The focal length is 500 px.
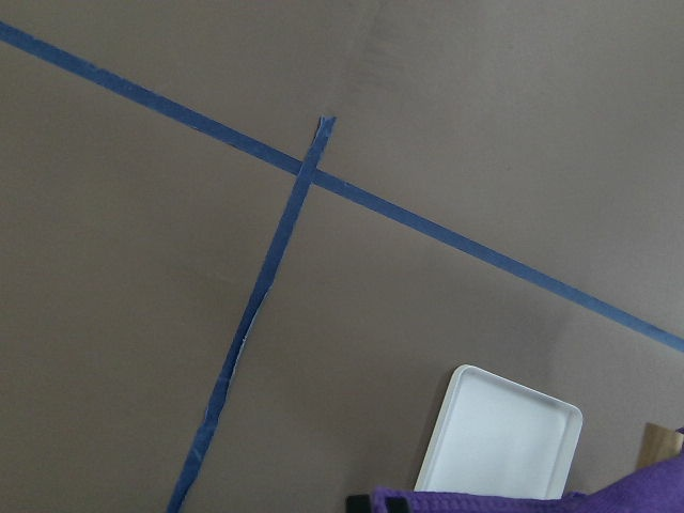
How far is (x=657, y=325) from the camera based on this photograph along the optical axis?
0.391m

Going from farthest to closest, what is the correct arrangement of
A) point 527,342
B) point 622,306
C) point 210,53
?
point 622,306, point 527,342, point 210,53

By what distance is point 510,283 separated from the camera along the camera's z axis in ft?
1.161

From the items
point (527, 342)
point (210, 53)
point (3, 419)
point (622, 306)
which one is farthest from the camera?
point (622, 306)

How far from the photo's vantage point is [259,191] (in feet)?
1.002

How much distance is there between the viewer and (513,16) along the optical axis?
366 millimetres

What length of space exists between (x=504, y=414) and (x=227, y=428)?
0.189 meters

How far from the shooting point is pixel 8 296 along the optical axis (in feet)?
0.866

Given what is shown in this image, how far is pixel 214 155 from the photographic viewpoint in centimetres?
29.9

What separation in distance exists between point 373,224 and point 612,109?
22.3 cm

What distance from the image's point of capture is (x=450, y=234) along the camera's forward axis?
0.342m

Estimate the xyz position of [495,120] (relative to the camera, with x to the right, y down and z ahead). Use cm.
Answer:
(11.0, -10.0, 35.7)

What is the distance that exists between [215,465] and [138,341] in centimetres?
8.5

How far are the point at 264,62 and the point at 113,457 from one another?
0.248m

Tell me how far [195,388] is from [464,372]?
0.576 ft

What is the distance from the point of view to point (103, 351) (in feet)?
0.905

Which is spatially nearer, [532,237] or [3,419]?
[3,419]

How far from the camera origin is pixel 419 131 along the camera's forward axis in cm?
33.9

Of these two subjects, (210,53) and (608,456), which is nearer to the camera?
(210,53)

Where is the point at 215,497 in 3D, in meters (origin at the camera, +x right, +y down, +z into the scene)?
(-0.074, 0.139, 0.290)

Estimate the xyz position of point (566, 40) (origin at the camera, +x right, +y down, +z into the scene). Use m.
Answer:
(0.172, -0.168, 0.380)

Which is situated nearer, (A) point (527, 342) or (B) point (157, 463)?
(B) point (157, 463)

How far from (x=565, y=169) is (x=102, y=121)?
31.8 centimetres
